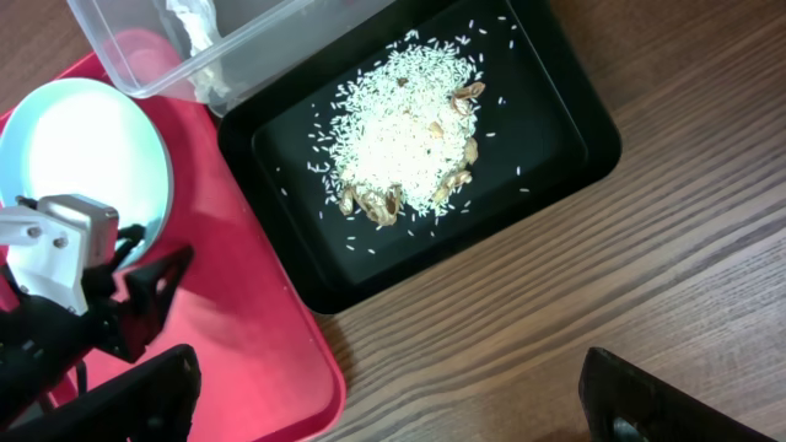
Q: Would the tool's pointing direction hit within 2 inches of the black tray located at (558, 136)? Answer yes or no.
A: no
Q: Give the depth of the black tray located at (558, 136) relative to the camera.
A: 12.5 inches
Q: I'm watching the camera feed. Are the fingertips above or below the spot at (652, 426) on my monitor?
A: above
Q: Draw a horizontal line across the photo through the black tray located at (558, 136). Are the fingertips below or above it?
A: below
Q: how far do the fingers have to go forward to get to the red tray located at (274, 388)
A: 8.1 inches
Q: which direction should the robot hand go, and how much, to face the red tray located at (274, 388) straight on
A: left by 4.4 inches; down by 9.2 inches
